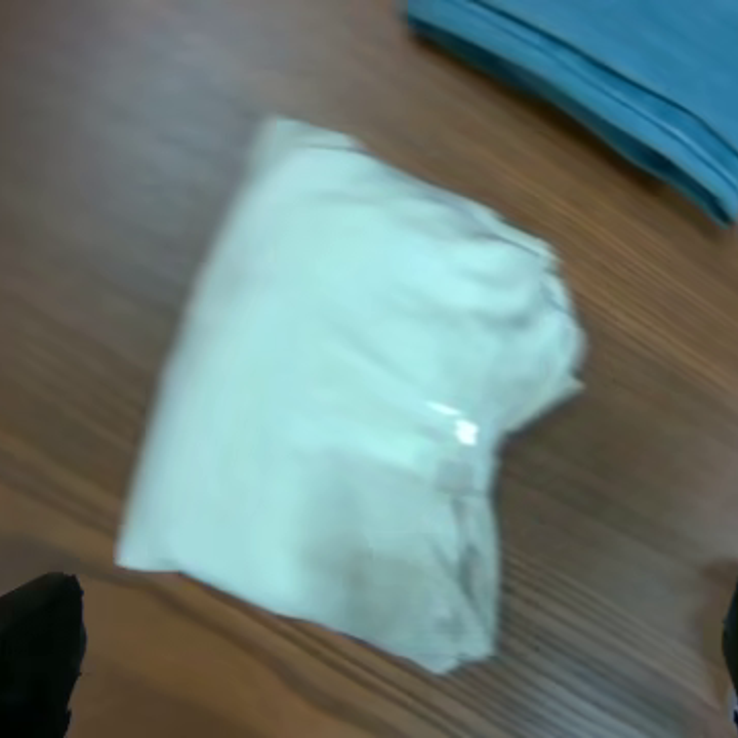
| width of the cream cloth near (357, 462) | 138 millimetres |
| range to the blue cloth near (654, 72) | 261 millimetres |
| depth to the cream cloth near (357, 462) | 258 millimetres |
